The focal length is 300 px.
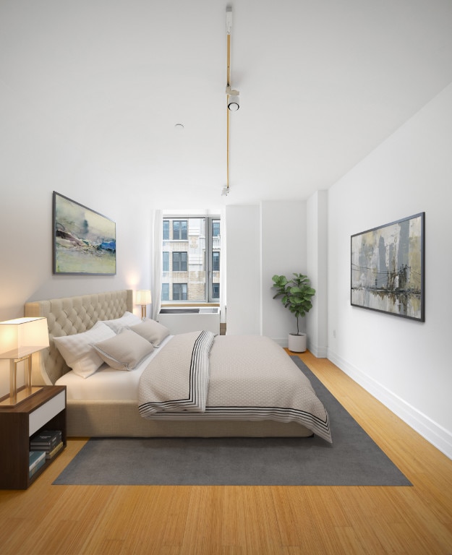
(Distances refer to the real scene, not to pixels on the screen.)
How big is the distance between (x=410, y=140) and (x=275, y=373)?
2.29 m

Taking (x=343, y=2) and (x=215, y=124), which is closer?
(x=343, y=2)

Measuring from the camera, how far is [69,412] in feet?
7.51

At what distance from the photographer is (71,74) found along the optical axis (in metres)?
2.00

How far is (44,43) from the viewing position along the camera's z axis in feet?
5.68

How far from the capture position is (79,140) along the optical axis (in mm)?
2977

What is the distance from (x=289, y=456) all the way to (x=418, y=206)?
2.22 metres

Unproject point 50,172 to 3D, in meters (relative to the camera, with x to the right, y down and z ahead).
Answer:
(-1.56, -0.94, 2.65)

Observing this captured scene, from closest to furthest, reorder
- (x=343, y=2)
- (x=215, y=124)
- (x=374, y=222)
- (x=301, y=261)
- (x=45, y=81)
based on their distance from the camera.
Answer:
1. (x=343, y=2)
2. (x=45, y=81)
3. (x=215, y=124)
4. (x=374, y=222)
5. (x=301, y=261)

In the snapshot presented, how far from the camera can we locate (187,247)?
21.4 ft

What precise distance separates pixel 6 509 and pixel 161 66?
2777mm

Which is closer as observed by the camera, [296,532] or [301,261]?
[296,532]

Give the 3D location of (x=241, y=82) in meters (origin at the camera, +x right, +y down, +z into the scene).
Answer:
(0.11, -1.38, 2.11)

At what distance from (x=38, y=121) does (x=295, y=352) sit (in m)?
4.51

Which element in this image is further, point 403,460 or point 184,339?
point 184,339

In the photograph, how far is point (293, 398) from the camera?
2.21 metres

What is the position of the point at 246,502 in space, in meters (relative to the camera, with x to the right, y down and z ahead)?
(0.12, 1.28, 1.69)

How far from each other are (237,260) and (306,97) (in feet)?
11.7

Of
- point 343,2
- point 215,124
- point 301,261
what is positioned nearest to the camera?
point 343,2

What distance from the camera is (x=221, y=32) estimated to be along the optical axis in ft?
5.46

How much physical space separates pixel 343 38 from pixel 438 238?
151 centimetres

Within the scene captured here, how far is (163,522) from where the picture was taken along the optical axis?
1562 mm

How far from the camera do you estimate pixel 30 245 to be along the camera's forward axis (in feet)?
7.90
